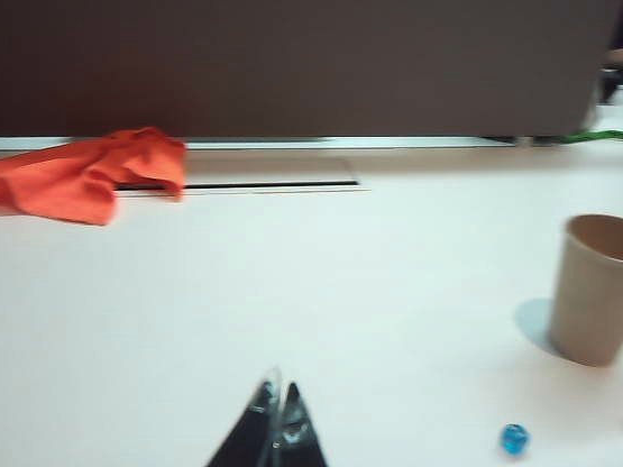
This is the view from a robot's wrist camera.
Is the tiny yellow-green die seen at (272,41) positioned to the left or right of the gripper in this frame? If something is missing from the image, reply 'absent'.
absent
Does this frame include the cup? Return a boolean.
true
